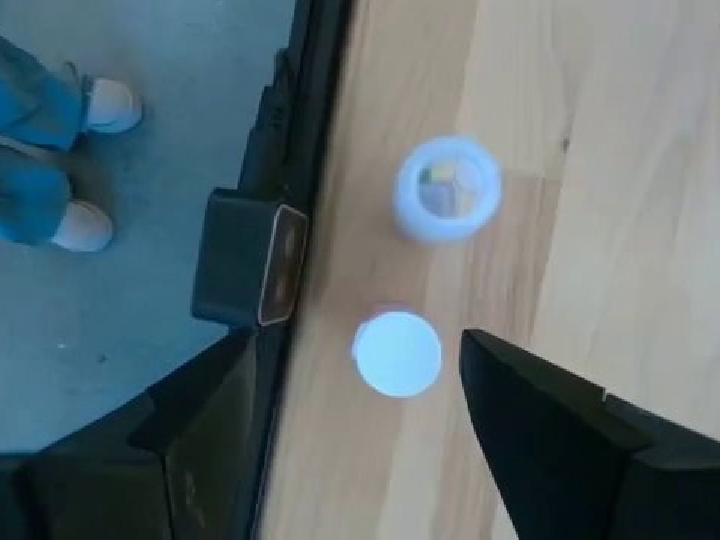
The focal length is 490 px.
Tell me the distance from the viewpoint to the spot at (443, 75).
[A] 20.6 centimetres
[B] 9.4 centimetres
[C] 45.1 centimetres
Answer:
[A]
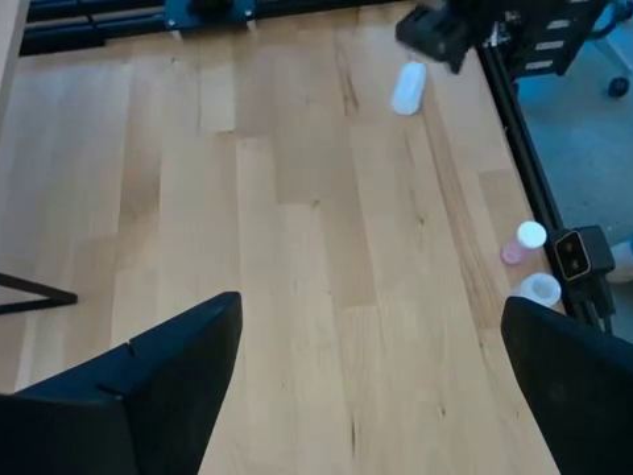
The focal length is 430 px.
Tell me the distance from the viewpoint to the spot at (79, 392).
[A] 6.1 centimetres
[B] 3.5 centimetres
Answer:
[A]
